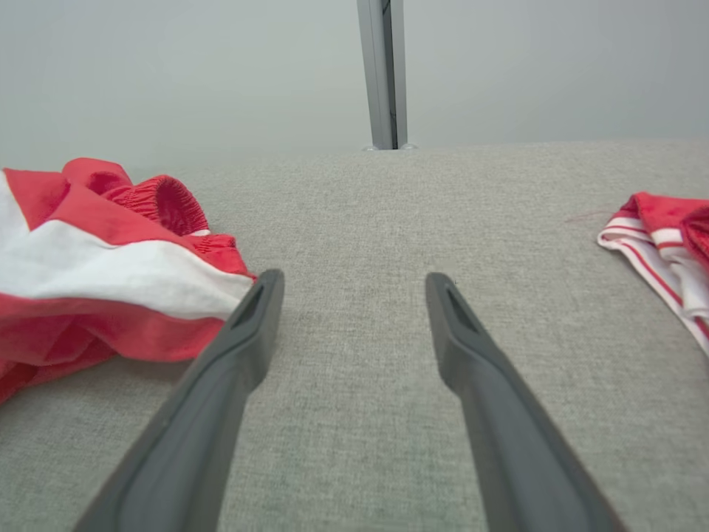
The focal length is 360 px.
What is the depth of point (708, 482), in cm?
11.3
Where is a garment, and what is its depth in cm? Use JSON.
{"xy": [63, 267], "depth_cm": 12.7}
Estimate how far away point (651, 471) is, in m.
0.118
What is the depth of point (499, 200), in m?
0.252
